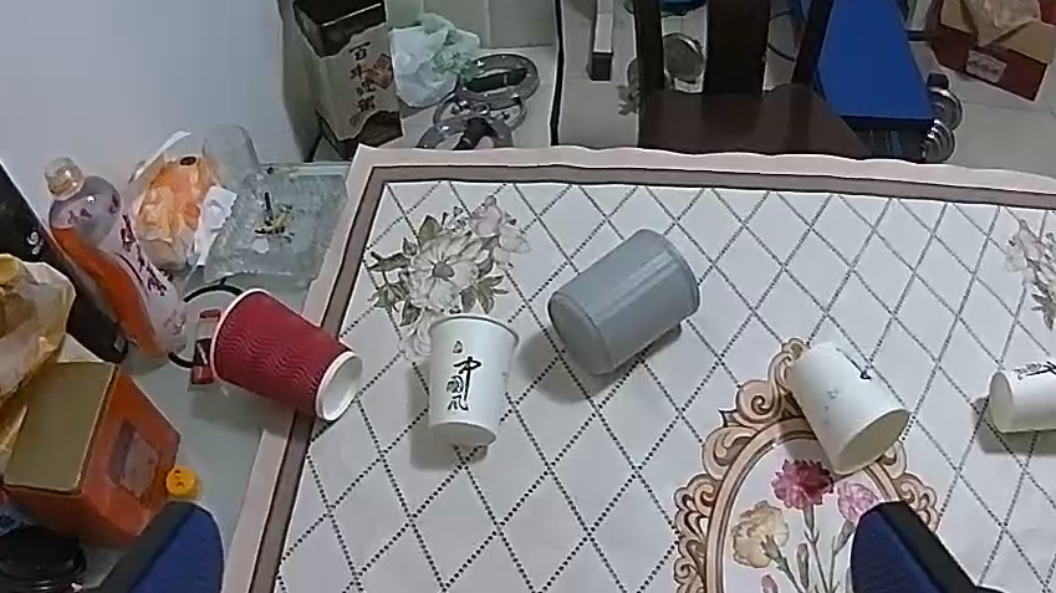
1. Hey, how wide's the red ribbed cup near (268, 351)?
Somewhere near 7.3 cm.
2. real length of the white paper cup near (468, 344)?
It comes to about 10.3 cm.
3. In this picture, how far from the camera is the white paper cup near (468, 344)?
Its depth is about 58.5 cm.
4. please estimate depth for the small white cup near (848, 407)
52.5 cm.
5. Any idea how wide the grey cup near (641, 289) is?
Somewhere near 7.8 cm.
